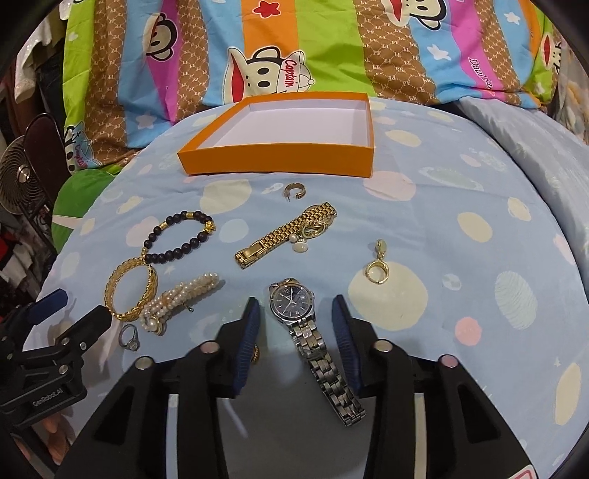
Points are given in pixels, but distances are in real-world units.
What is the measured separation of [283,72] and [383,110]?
10.56 inches

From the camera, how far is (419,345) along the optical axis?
10.5cm

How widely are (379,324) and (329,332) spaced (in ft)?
0.093

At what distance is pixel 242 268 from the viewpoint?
0.500ft

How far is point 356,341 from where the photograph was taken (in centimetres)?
8.1

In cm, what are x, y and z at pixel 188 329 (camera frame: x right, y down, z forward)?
(-6.9, 5.2, 12.8)

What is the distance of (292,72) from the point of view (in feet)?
1.371

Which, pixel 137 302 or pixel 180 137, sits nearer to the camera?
pixel 137 302

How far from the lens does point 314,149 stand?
188mm

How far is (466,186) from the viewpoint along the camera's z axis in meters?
0.178

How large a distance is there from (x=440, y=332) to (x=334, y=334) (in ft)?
0.208

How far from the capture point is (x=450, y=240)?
0.143 meters

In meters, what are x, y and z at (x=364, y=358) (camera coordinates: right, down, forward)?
(0.024, 0.039, 0.073)

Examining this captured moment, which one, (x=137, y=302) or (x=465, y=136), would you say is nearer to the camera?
(x=137, y=302)

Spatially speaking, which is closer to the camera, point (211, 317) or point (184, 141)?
point (211, 317)

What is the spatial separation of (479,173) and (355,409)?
0.268 meters

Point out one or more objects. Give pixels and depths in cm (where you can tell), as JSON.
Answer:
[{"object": "gold watch band", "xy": [287, 230]}, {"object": "silver ring", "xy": [130, 337]}, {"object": "dark bead bracelet", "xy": [177, 238]}, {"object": "gold pendant", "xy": [377, 267], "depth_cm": 13.9}, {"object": "empty orange box", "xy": [280, 162], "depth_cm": 20.7}, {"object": "silver watch", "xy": [295, 304], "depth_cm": 12.4}]

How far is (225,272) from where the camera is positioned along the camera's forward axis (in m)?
0.153
